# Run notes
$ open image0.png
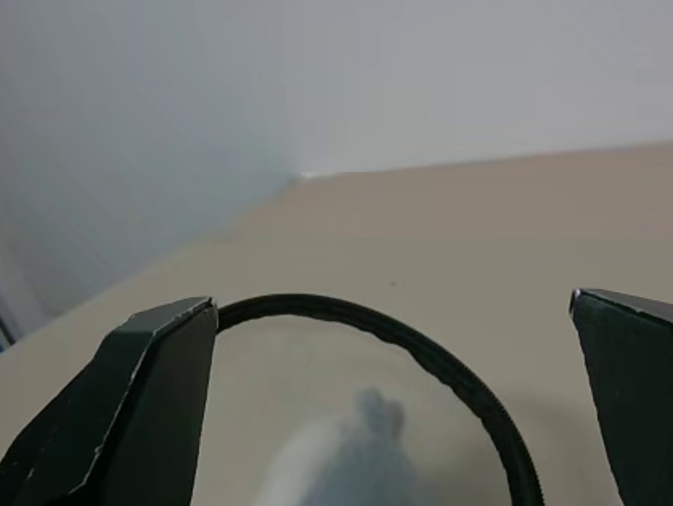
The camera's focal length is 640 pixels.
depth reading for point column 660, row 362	8 centimetres.
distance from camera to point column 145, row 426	7 centimetres.
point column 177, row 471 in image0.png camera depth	8 centimetres.
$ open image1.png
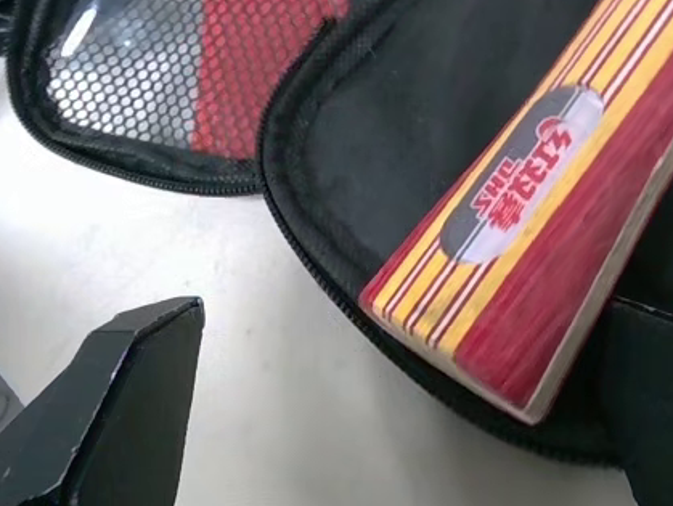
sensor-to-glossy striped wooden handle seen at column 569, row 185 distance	10 centimetres.
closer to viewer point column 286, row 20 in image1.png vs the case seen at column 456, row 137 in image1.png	The case seen at column 456, row 137 in image1.png.
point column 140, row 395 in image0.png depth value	7 centimetres.
